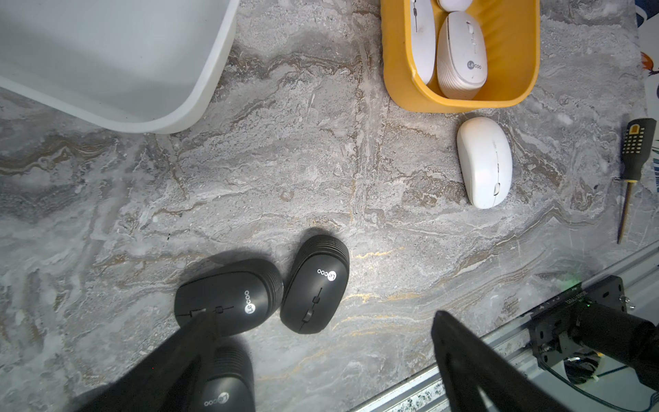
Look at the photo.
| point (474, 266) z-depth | 31 centimeters |
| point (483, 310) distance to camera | 32 centimeters |
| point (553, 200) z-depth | 35 centimeters |
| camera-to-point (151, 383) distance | 6 centimeters |
